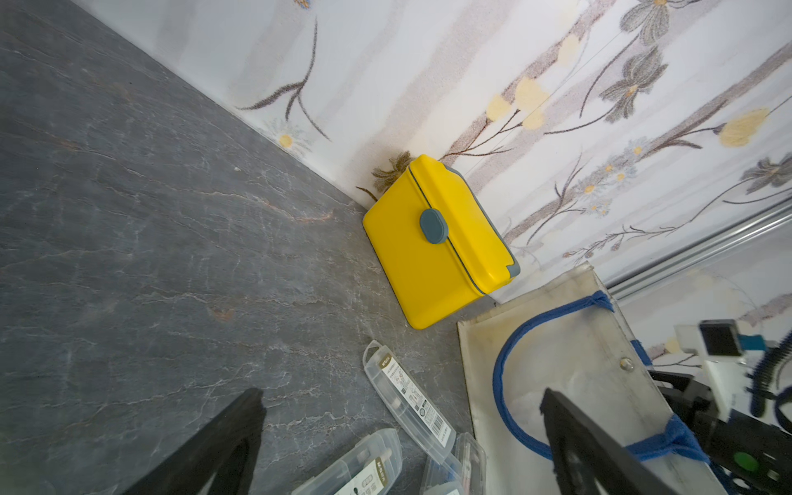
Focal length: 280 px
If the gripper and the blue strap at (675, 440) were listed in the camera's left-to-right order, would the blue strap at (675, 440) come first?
no

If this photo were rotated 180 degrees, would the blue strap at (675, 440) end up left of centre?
yes

